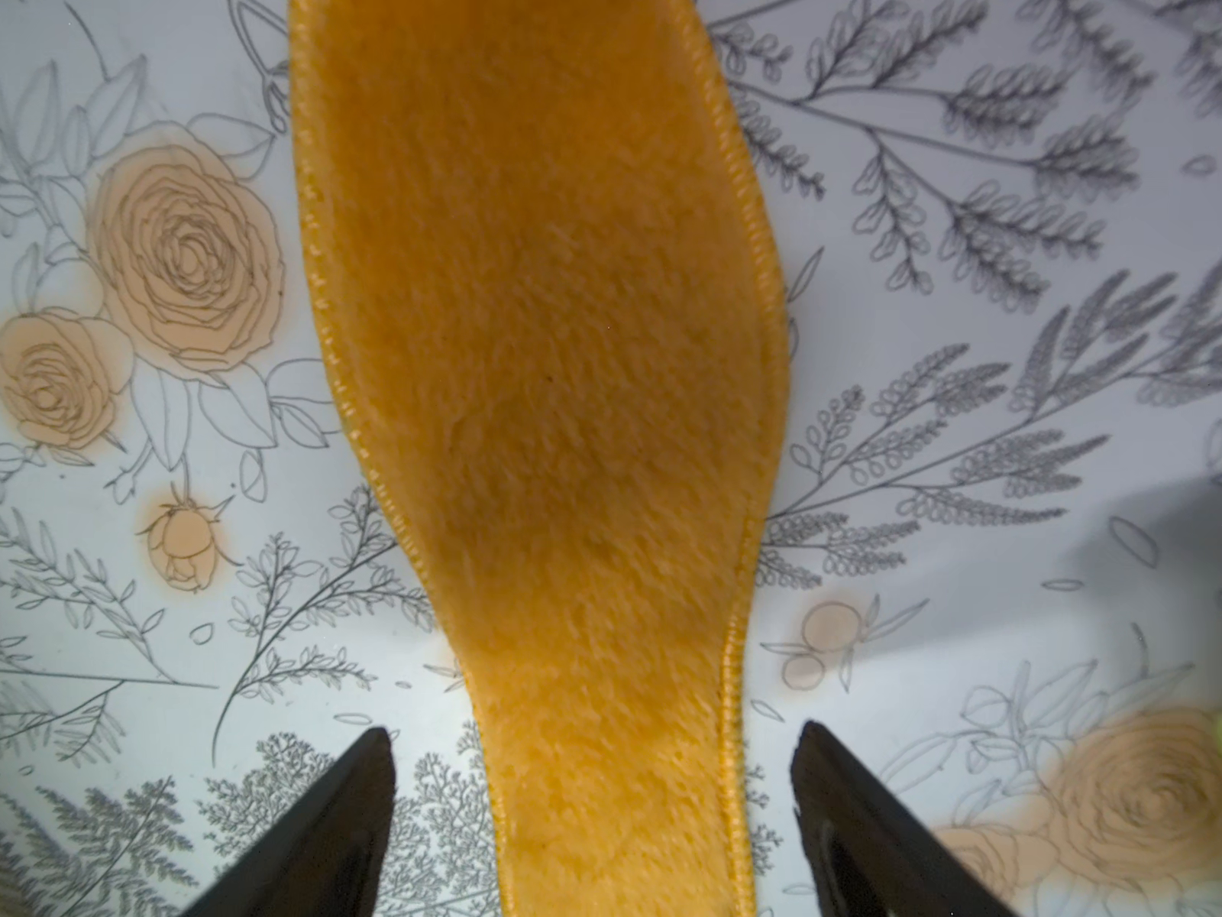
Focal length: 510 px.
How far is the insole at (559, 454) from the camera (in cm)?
9.7
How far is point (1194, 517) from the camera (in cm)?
9.2
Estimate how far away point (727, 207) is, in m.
0.086
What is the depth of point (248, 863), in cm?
6.6
